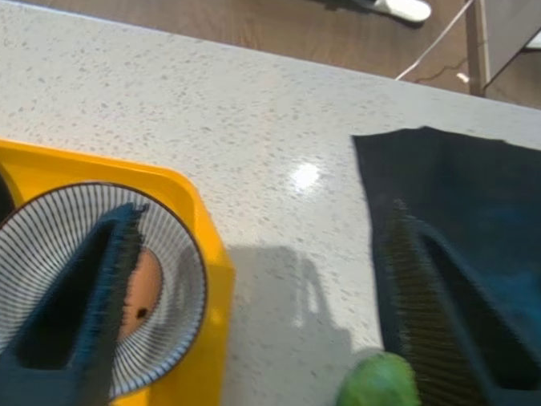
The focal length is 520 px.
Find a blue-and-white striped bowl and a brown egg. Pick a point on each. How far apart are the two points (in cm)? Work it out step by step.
Blue-and-white striped bowl: pixel (40, 234), depth: about 27.3 cm
Brown egg: pixel (151, 277), depth: about 27.0 cm
Gap across the image: about 6.3 cm
Depth gap = 27.3 - 27.0 = 0.3 cm
Distance = sqrt(gap across the image^2 + depth gap^2) = sqrt(6.3^2 + 0.3^2) = 6.3 cm
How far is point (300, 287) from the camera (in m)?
0.326
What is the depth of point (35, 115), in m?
0.343
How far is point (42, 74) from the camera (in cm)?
35.4
